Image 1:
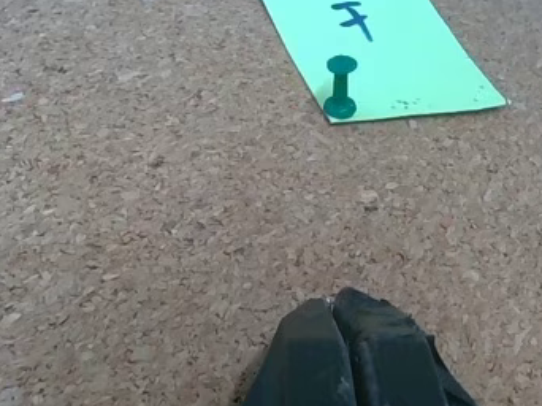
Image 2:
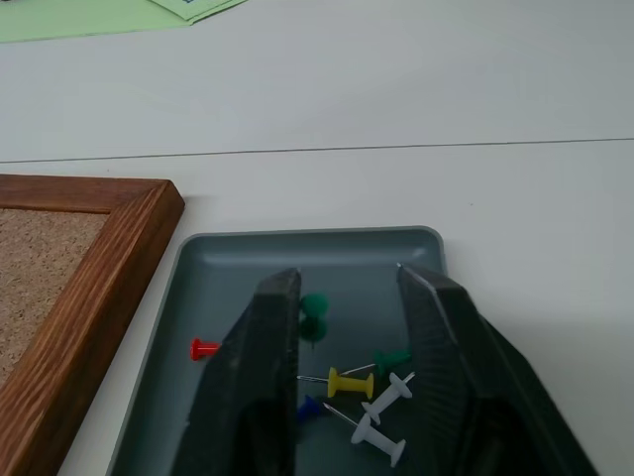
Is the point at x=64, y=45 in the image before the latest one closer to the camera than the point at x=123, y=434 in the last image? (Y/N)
N
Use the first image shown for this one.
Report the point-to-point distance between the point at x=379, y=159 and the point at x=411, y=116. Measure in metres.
around 0.020 m
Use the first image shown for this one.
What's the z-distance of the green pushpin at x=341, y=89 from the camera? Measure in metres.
around 0.146 m
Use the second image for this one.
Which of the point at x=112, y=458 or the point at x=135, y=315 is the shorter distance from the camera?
the point at x=112, y=458
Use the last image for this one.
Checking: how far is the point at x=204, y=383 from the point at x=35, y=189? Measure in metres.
around 0.181 m
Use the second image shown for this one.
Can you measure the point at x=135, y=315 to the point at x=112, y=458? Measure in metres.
around 0.054 m
